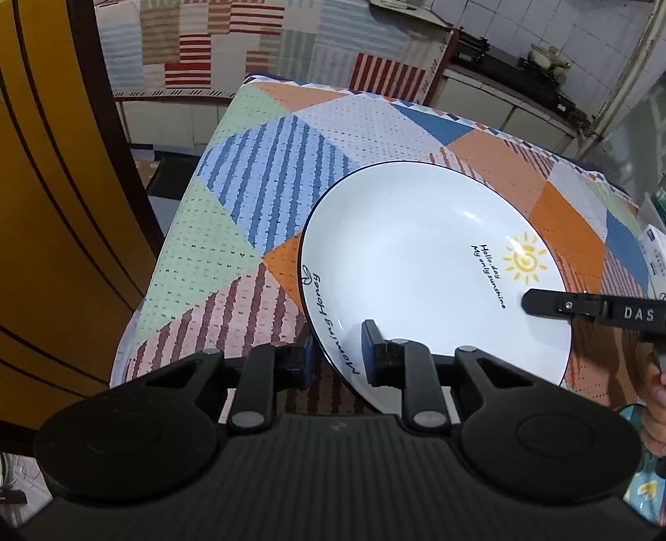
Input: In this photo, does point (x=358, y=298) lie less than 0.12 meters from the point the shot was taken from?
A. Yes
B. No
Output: B
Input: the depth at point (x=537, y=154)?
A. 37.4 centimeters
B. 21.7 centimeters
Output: A
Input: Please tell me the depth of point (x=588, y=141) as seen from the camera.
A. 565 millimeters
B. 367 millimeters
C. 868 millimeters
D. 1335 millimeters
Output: C
